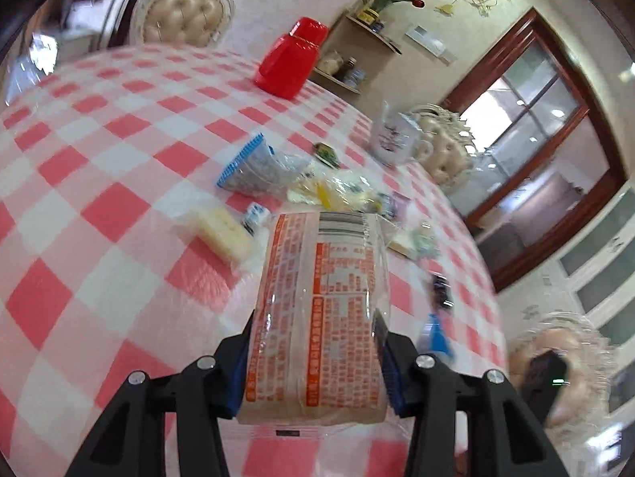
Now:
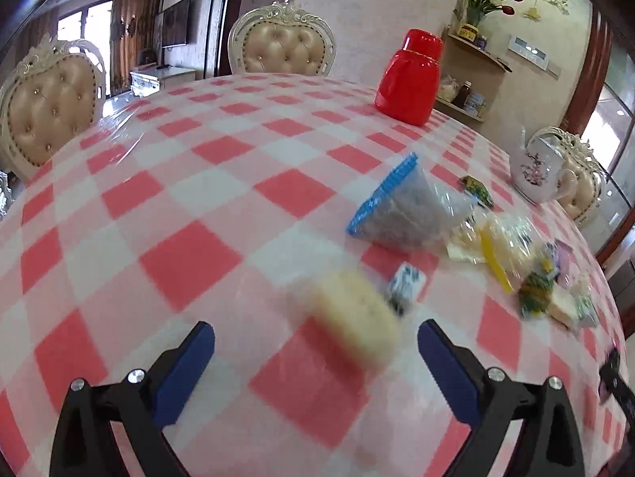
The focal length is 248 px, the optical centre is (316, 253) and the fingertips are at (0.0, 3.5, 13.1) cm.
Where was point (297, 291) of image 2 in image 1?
[185, 221]
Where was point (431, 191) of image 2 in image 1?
[273, 157]
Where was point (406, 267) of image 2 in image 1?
[254, 205]
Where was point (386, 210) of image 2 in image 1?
[243, 170]
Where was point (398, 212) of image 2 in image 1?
[251, 171]
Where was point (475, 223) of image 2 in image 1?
[314, 178]
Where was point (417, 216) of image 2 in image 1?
[263, 173]
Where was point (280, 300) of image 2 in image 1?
[175, 227]
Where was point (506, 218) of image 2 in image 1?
[343, 174]
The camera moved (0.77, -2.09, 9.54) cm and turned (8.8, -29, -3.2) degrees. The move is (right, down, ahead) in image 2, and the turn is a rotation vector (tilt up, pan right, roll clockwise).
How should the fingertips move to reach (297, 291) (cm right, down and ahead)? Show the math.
Match in image 1: (185, 221)
Lens distortion: too large to triangulate
Estimated depth ≈ 15.3 cm
Right of the camera = (x - centre x) · depth / focal length = (297 - 316) · 15.3 / 248 = -1.2 cm
Down from the camera = (y - centre y) · depth / focal length = (291 - 253) · 15.3 / 248 = 2.3 cm
From the fingertips = (right, down, depth) - fingertips = (-1.2, 2.3, 15.3) - (0.0, 3.5, 13.1) = (-1.2, -1.2, 2.2) cm
Would closing now pinch that exact spot? no
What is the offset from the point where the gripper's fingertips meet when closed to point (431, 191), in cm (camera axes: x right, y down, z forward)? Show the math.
Match in image 1: (273, 157)
Lens distortion: too large to triangulate
Estimated depth ≈ 15.3 cm
Right of the camera ≈ 7.9 cm
Down from the camera ≈ -4.2 cm
From the fingertips = (right, down, depth) - fingertips = (7.9, -4.2, 15.3) - (0.0, 3.5, 13.1) = (7.9, -7.7, 2.2) cm
Would closing now pinch that exact spot? no
